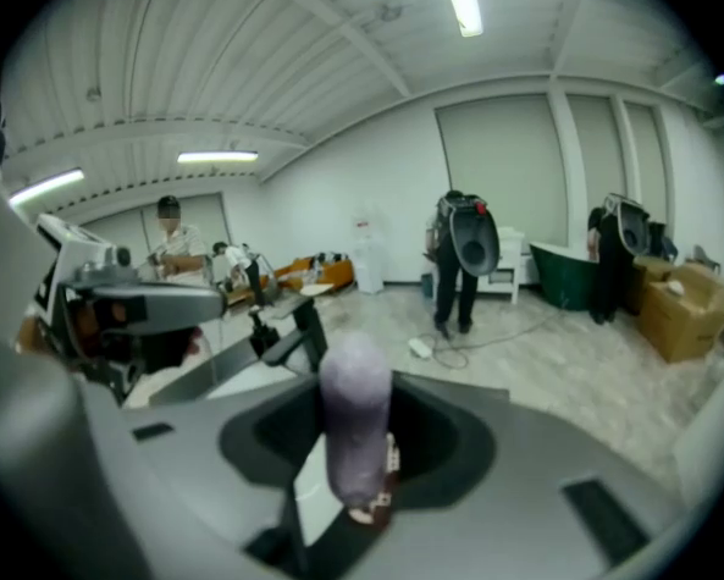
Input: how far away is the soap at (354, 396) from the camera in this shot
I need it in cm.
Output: 6.5 cm
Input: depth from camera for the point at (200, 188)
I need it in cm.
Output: 285.1 cm
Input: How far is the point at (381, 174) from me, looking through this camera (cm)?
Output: 250.2 cm
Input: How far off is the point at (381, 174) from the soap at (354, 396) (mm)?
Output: 3054 mm
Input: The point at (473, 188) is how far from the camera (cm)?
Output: 205.6 cm
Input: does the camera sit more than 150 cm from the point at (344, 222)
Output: yep
